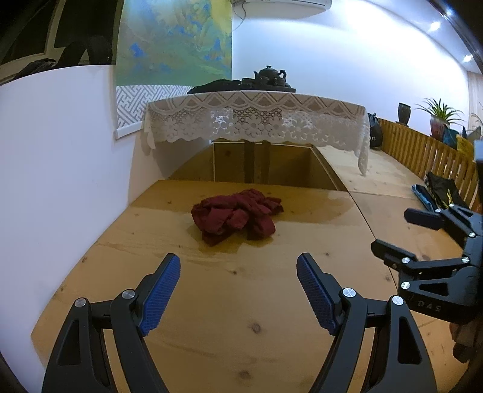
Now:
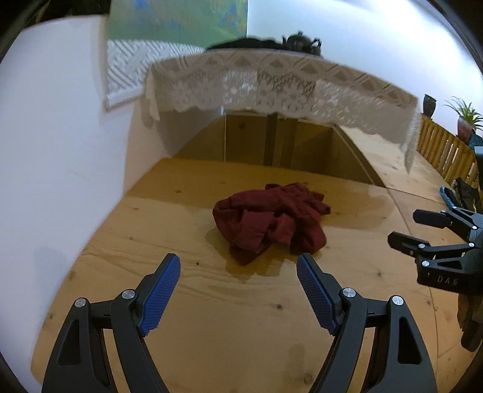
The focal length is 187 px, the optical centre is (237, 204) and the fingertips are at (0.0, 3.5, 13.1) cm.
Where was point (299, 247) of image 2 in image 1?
[253, 233]
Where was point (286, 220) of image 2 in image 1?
[239, 213]
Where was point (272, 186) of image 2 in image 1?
[238, 194]
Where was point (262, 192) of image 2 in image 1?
[226, 196]
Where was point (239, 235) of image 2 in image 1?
[206, 223]
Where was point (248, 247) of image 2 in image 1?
[213, 231]
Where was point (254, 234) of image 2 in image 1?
[216, 222]
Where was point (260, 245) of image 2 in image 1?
[220, 229]
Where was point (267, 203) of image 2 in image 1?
[228, 203]
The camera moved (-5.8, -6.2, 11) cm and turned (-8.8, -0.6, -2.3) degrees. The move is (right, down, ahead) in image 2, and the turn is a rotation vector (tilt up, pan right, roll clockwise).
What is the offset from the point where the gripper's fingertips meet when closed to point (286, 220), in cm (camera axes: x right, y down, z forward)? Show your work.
In image 1: (239, 213)
Lens distortion: small
Without the rotation = (239, 213) rotated by (8.8, 0.6, 2.3) degrees = (241, 184)
Shift in x = 241 − 286 = -45 px
Pixels from centre = 241 − 237 = 4 px
Depth = (focal length × move right − pixels from centre × move ahead) / shift = (187 × (-5.8) − 4 × 11) / (-45) = (-1084.6 − 44) / (-45) = -1128.6 / (-45) = 25.1 cm
Right of the camera = (x − centre x) × depth / focal length = (286 − 237) × 25.1 / 187 = 6.6 cm
Down from the camera = (y − centre y) × depth / focal length = (220 − 204) × 25.1 / 187 = 2.1 cm
From the fingertips = (right, down, depth) − fingertips = (6.6, 2.1, 25.1) − (0.0, 3.5, 13.1) = (6.6, -1.4, 12.0) cm
Between the fingers? no
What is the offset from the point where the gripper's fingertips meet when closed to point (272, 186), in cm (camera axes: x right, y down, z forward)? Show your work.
In image 1: (238, 194)
Lens distortion: small
Without the rotation = (238, 194) rotated by (8.8, 0.6, 2.3) degrees = (241, 165)
Shift in x = 241 − 272 = -31 px
Pixels from centre = 241 − 237 = 4 px
Depth = (focal length × move right − pixels from centre × move ahead) / shift = (187 × (-5.8) − 4 × 11) / (-31) = (-1084.6 − 44) / (-31) = -1128.6 / (-31) = 36.4 cm
Right of the camera = (x − centre x) × depth / focal length = (272 − 237) × 36.4 / 187 = 6.8 cm
Down from the camera = (y − centre y) × depth / focal length = (186 − 204) × 36.4 / 187 = -3.5 cm
From the fingertips = (right, down, depth) − fingertips = (6.8, -3.5, 36.4) − (0.0, 3.5, 13.1) = (6.8, -7.0, 23.3) cm
Between the fingers? no
